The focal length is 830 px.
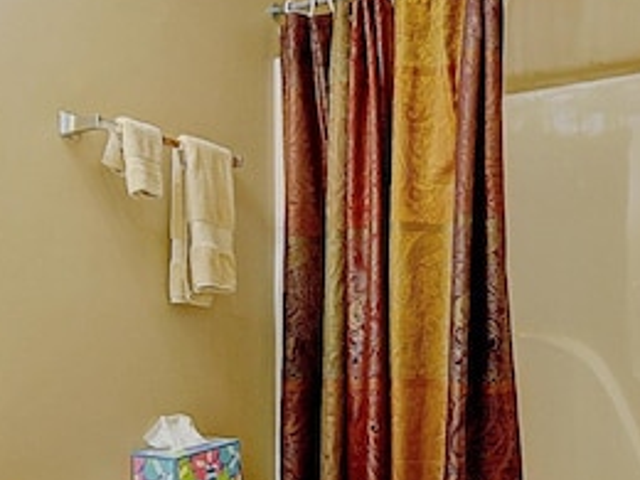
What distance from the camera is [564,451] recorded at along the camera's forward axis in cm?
230

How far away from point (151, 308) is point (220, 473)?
1.22 feet

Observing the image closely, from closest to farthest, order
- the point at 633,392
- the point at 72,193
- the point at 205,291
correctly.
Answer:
the point at 72,193, the point at 205,291, the point at 633,392

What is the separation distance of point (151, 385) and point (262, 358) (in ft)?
1.51

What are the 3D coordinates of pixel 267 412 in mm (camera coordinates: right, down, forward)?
(-141, 446, 2117)

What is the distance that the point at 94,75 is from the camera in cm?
159

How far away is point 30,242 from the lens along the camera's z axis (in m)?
1.41

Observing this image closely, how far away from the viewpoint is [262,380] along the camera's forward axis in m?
2.10

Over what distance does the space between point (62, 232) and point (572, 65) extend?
5.57ft

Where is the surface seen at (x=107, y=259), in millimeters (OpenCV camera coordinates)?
(-419, 39, 1586)

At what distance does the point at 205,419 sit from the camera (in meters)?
1.87

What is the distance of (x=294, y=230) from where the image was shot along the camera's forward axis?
207 centimetres

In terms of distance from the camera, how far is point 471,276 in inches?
71.9

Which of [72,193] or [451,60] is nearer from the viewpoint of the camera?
[72,193]

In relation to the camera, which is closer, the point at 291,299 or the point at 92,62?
the point at 92,62

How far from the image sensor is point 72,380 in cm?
148

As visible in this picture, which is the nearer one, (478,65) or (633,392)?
(478,65)

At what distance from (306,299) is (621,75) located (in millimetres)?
1166

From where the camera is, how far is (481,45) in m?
1.87

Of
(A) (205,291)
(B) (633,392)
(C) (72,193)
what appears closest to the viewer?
(C) (72,193)

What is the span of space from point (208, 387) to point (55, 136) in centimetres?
70

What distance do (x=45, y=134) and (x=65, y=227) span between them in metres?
0.17

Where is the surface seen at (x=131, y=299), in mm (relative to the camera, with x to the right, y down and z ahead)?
(-385, 121, 1650)
